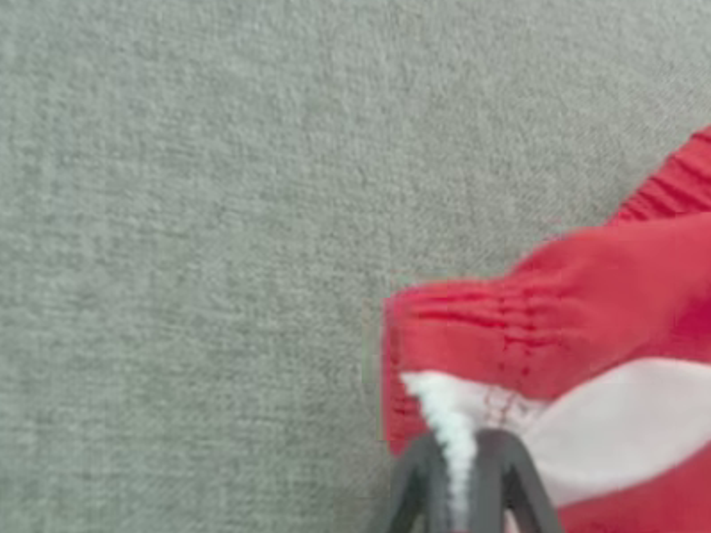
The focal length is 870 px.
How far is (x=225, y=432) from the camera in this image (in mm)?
118

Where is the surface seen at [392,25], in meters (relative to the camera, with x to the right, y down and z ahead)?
(0.008, -0.046, 0.180)

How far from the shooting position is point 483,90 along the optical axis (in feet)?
0.59

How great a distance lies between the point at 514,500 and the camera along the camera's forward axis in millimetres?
91

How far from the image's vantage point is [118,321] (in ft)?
0.40

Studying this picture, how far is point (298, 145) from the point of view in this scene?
15.2 centimetres

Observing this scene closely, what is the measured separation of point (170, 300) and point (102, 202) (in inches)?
0.69

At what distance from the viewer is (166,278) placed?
0.13 meters

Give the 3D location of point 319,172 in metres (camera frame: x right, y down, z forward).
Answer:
(-0.005, -0.015, 0.150)

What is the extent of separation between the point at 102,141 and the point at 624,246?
7.8 cm

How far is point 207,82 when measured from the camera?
152mm

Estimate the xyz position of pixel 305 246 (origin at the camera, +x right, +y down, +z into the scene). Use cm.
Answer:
(-0.7, -0.3, 14.0)

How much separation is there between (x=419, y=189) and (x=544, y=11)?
0.07 metres

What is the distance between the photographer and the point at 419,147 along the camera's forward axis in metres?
0.16

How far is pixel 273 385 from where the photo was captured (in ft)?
0.41
